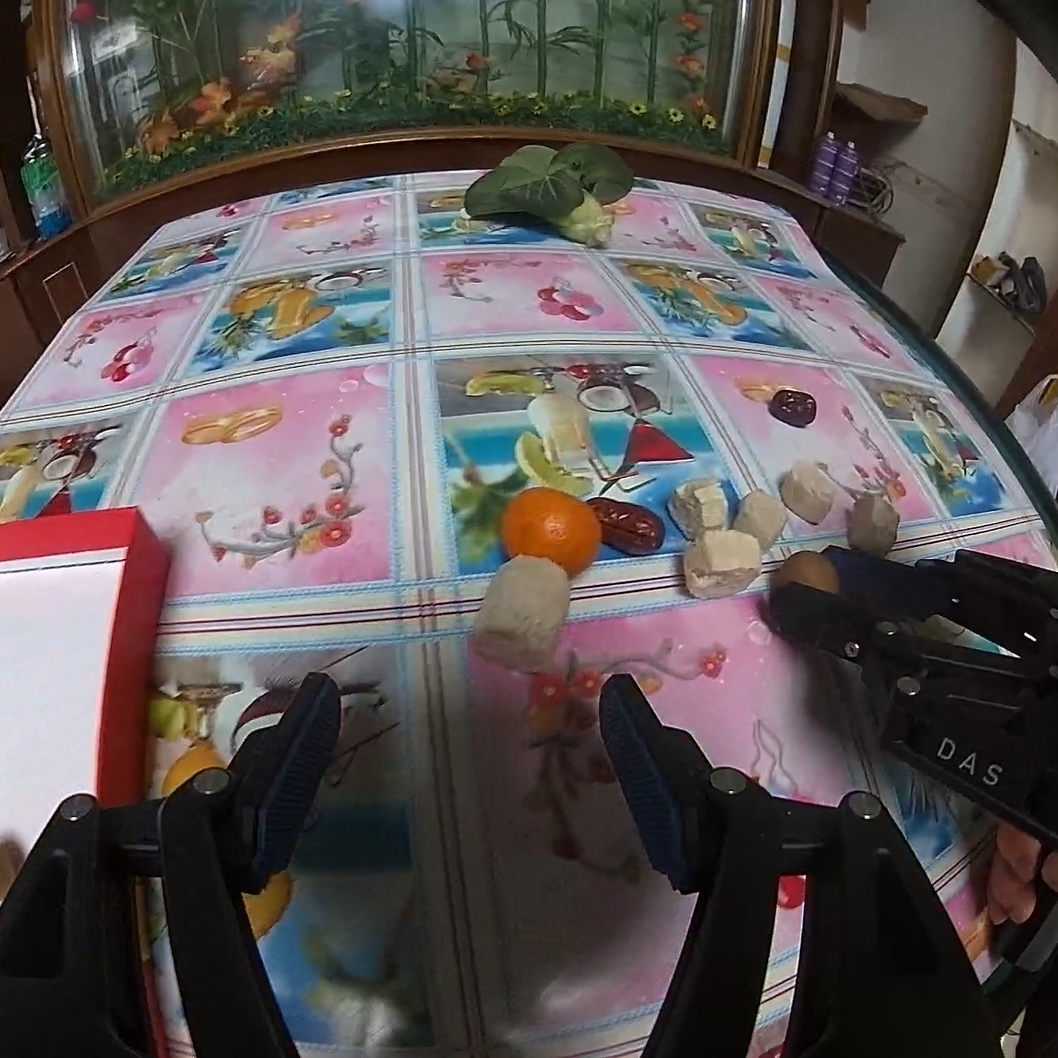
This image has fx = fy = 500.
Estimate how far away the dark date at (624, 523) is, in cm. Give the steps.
True size ≈ 1.7 cm
Endpoints: (619, 550), (629, 503)
Size in the image = sqrt((629 - 619)^2 + (550 - 503)^2) = 48 px
Distance = focal length * true size / size in the image = 500 * 1.7 / 48 = 17.7 cm
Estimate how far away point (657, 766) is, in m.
0.080
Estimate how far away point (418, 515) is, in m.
0.185
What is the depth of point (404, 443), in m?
0.208
